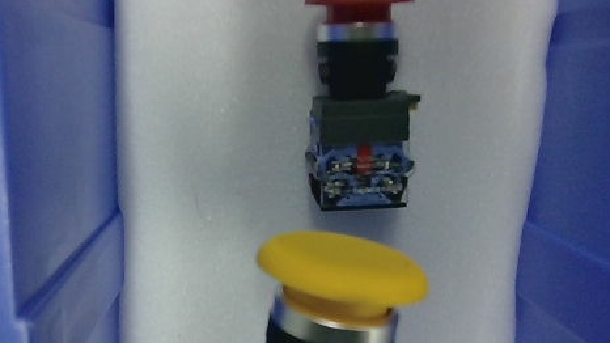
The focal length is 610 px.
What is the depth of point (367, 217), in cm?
25.3
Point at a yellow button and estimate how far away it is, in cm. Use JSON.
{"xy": [337, 267], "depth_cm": 14.0}
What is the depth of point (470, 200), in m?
0.252
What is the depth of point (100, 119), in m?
0.220
